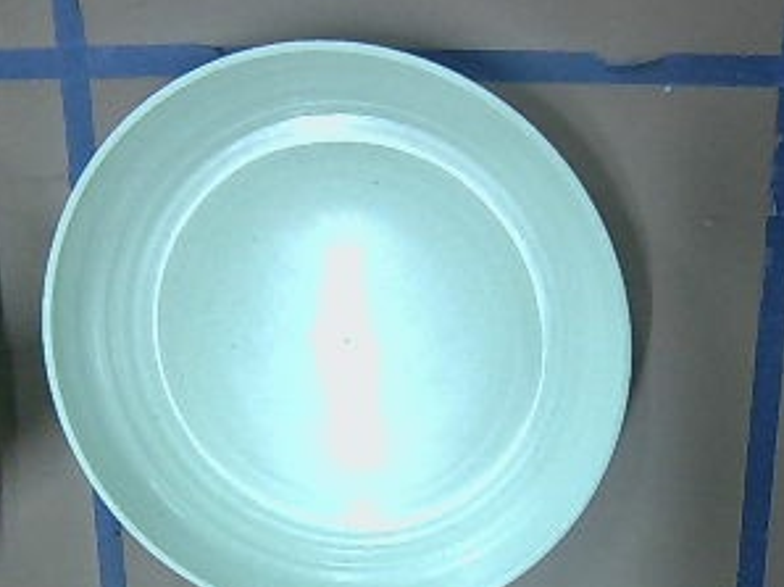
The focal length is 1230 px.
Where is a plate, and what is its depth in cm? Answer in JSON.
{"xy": [340, 314], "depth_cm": 42.4}
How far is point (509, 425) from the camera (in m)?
0.428
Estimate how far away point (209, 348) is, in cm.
43.0
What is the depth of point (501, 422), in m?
0.429
